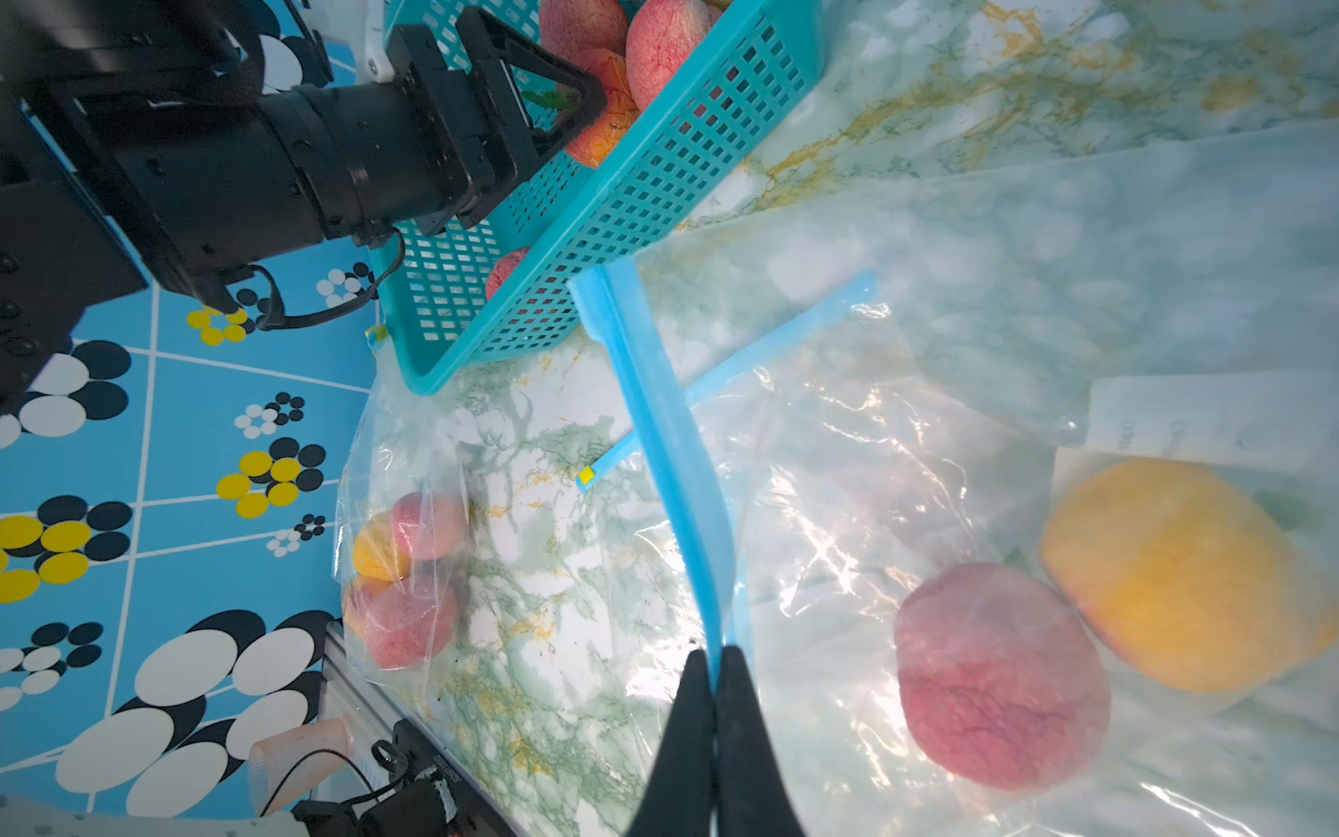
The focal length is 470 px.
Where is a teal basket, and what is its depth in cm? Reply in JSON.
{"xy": [583, 216], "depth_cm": 23.2}
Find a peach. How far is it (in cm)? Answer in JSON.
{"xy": [671, 30], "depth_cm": 25.1}
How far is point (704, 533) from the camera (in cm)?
8.8
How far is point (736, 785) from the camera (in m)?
0.063
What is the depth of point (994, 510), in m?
0.221
